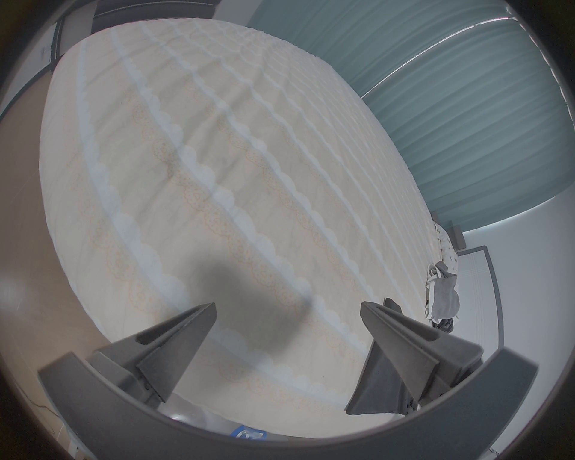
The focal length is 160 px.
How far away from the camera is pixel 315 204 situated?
195 millimetres

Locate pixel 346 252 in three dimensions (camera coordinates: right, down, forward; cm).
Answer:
(8.2, 3.1, 20.5)

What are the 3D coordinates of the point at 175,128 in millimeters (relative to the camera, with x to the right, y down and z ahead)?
(-111, -102, 118)

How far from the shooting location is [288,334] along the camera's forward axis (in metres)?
0.126

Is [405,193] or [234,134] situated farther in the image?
[405,193]

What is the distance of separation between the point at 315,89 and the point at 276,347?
1.805 feet

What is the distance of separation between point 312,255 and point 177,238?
0.431 ft

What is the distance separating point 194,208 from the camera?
0.372 feet

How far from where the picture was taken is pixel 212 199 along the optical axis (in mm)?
123

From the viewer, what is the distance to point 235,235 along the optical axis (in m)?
0.127

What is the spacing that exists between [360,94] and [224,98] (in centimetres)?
152.5

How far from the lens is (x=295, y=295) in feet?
0.469

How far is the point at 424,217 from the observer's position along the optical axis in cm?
74.1

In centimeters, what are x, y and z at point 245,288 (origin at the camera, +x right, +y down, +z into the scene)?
(-3.3, 4.7, 11.9)

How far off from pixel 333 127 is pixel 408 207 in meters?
0.446

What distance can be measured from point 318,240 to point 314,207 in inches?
1.68

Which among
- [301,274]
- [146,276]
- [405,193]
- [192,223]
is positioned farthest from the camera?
[405,193]

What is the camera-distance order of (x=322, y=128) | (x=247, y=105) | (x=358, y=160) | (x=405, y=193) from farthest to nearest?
(x=405, y=193)
(x=358, y=160)
(x=322, y=128)
(x=247, y=105)

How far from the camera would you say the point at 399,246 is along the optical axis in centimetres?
33.4

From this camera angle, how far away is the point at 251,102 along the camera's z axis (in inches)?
7.28

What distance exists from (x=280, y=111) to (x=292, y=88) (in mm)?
133

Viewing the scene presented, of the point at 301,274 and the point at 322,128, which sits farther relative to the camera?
the point at 322,128
